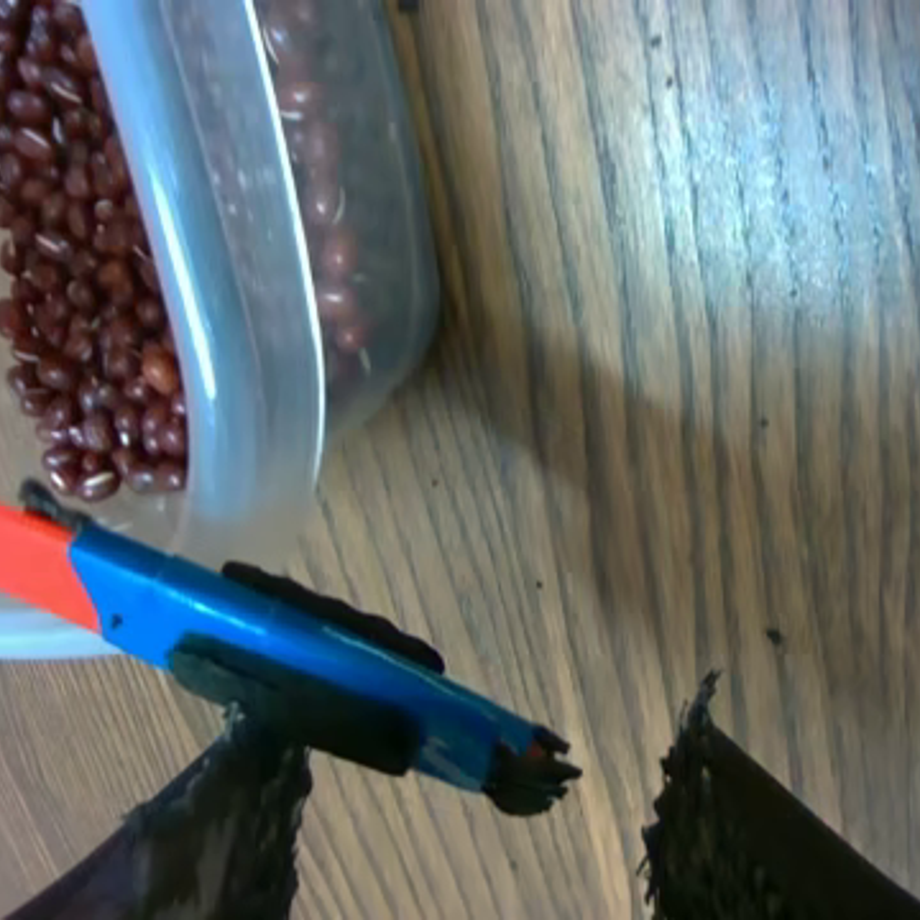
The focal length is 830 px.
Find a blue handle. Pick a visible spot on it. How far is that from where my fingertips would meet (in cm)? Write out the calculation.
Where the fingertips would meet: at (492, 760), depth ≈ 9.5 cm
Blue handle: at (162, 599), depth ≈ 8.3 cm
Ahead = object depth − fingertip depth = 8.3 − 9.5 = -1.2 cm
Right of the fingertips ≈ -3.3 cm
Down from the fingertips ≈ -2.0 cm
Distance = √(ahead² + right² + down²) = √((-1.2)² + (-3.3)² + (-2.0)²) = 4.0 cm
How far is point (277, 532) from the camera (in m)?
0.095
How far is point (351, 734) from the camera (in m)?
0.083
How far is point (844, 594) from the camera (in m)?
0.137
